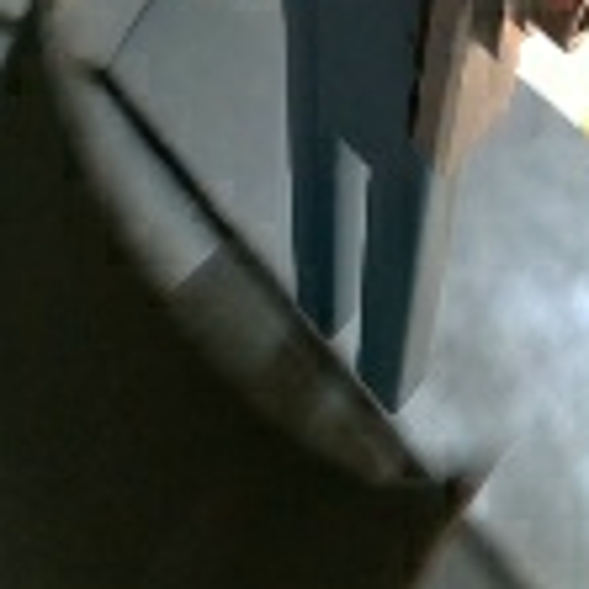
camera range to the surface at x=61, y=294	16.2 cm
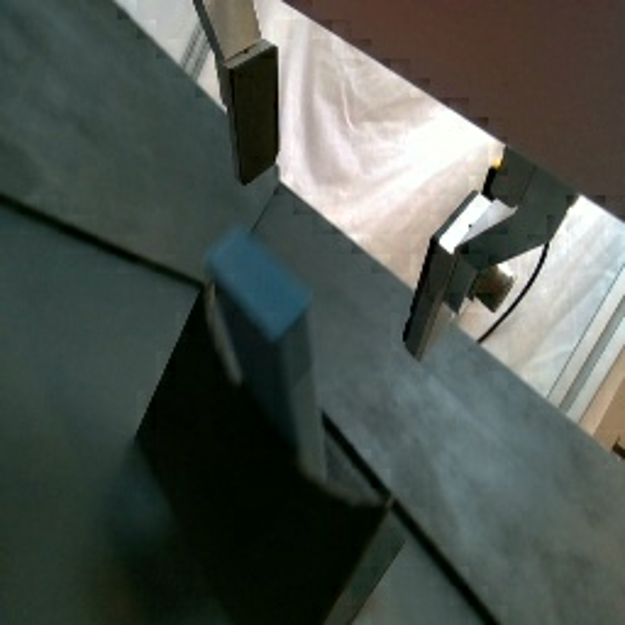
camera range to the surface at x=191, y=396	19.0 cm
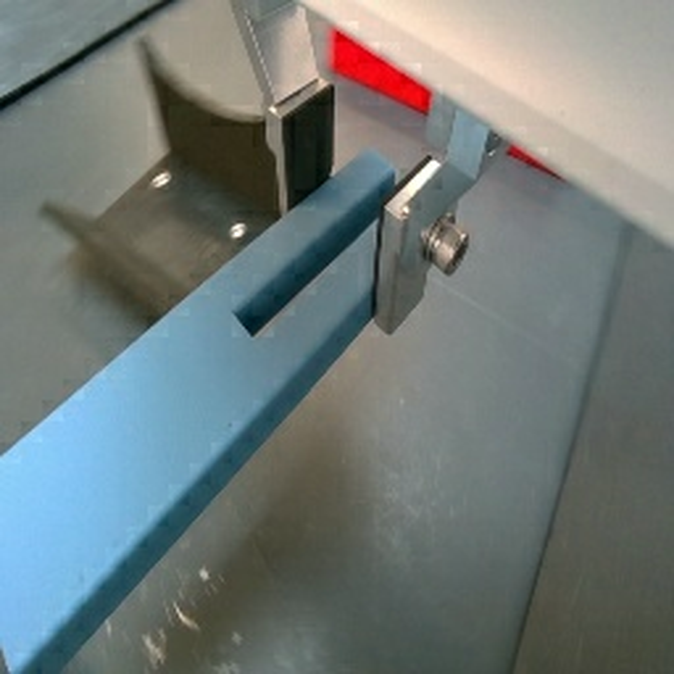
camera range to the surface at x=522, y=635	18.0 cm
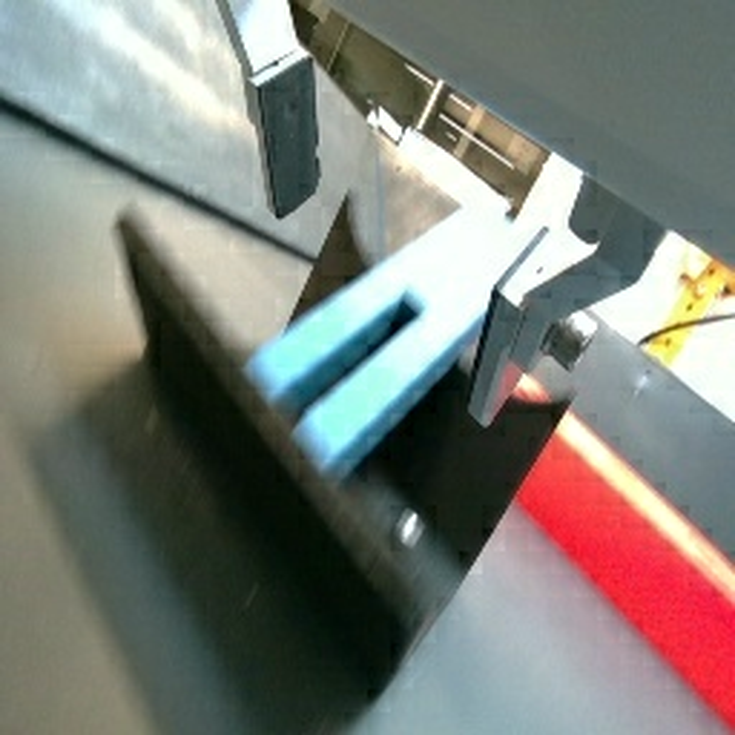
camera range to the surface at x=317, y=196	52.0 cm
